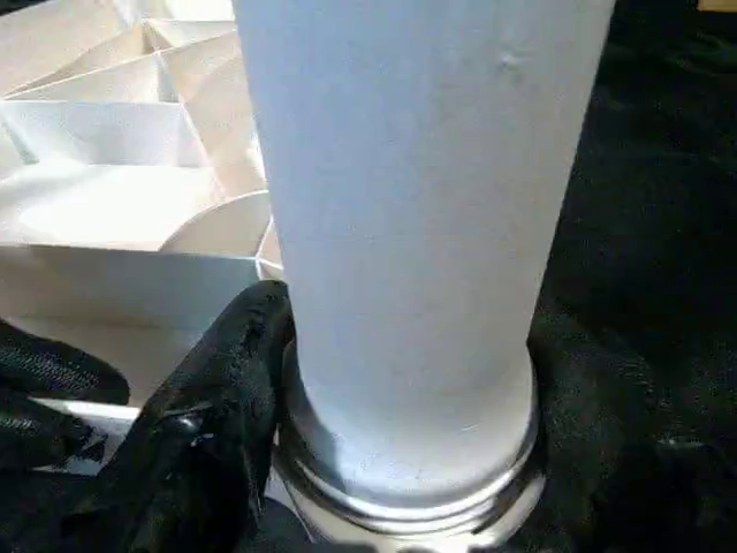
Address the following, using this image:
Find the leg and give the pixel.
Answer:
(403, 207)

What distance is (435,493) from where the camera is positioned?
0.257 feet
